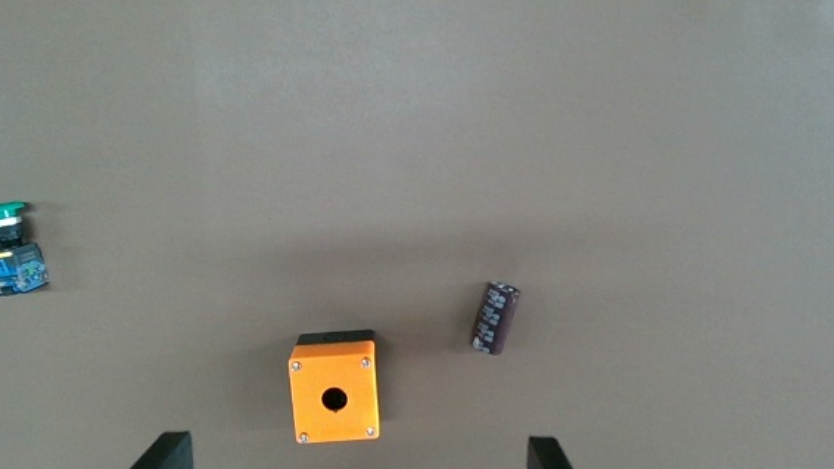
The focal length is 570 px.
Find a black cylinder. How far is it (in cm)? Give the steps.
Pixel: (497, 316)
Endpoints: (483, 353), (504, 283)
Apparent span = √((504 - 483)² + (353 - 283)²) = 73 px
Physical span ≈ 6.6 cm
Depth = focal length · physical span / apparent span = 570 · 6.6 / 73 = 51.5 cm
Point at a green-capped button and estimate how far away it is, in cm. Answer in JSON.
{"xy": [9, 248], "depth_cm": 48.4}
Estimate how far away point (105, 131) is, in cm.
49.5
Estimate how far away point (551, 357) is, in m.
0.553
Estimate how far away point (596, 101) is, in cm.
50.6
